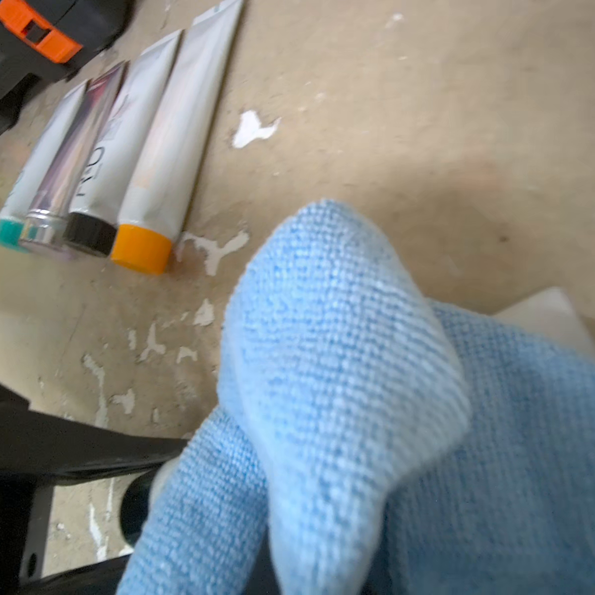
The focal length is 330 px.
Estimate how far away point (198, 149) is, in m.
0.195
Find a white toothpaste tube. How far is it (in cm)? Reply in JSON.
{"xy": [16, 205], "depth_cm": 28.0}
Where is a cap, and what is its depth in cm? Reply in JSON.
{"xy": [142, 249], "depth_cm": 18.0}
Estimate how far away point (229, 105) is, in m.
0.199
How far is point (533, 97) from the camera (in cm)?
11.3
